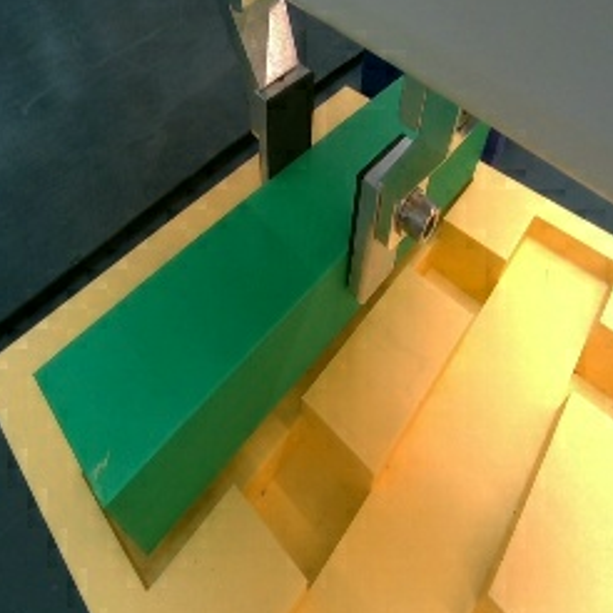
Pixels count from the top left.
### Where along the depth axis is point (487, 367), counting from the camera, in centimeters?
16.1

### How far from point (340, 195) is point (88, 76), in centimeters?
20.6

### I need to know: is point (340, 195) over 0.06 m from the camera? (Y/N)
Y

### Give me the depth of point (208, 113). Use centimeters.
29.6

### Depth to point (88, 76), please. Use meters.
0.250

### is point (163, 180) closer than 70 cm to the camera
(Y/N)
Y

